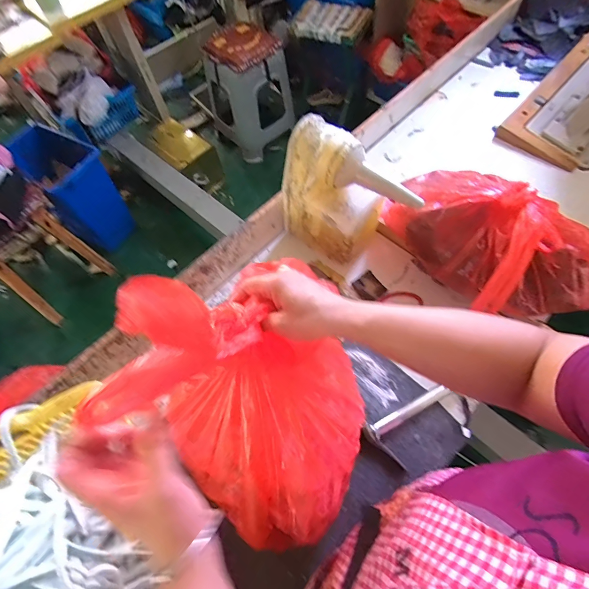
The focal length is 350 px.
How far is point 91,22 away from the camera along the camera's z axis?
1.609 meters

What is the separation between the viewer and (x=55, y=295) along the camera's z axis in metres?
1.517

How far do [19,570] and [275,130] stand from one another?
1918 millimetres

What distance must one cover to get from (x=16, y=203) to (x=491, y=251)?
4.560 ft

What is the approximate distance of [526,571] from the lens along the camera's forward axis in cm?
19.3

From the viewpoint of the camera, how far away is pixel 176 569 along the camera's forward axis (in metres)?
0.256

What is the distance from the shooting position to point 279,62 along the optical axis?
1.654 m

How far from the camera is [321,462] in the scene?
0.474 m

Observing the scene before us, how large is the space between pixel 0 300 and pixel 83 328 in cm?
36.6

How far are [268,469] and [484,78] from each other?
1.114 m

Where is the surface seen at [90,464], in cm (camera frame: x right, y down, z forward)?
(-16.2, 13.5, 28.3)

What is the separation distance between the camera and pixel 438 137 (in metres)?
0.906

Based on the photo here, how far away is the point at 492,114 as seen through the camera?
0.892m

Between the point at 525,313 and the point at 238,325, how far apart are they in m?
0.526

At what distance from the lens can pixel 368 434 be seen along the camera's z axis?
586 millimetres

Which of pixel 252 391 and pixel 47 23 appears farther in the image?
pixel 47 23

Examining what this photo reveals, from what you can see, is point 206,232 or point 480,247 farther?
point 206,232

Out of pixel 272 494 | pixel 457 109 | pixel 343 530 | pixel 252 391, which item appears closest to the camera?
pixel 252 391

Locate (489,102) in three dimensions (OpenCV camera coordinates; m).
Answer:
(0.506, -0.498, 0.920)

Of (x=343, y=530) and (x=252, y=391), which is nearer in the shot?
(x=252, y=391)

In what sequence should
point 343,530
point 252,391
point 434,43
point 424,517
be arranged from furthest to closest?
point 434,43
point 343,530
point 252,391
point 424,517

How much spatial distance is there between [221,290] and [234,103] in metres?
1.246

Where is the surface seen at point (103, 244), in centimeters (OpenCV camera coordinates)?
(-83.9, -22.2, 155.9)
